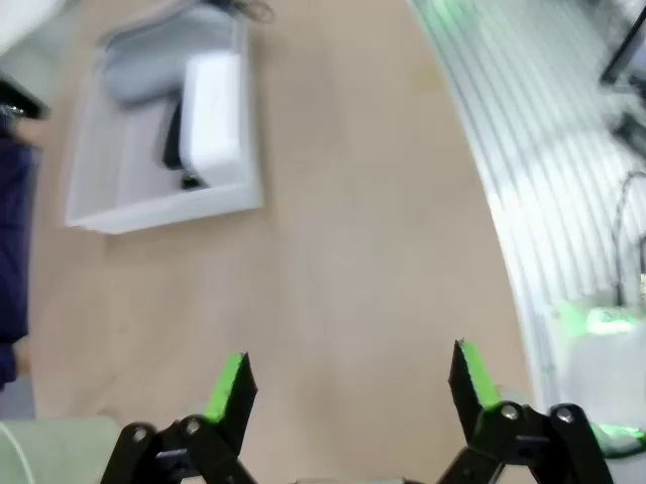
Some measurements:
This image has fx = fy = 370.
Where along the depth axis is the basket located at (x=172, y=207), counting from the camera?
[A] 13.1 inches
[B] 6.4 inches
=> A
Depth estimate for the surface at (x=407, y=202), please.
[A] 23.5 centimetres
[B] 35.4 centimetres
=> B
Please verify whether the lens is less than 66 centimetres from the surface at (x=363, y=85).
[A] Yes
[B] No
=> A
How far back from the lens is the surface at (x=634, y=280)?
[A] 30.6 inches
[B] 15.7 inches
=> B
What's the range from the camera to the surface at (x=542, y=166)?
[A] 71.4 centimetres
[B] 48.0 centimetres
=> B
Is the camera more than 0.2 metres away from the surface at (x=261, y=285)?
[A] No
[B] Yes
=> B
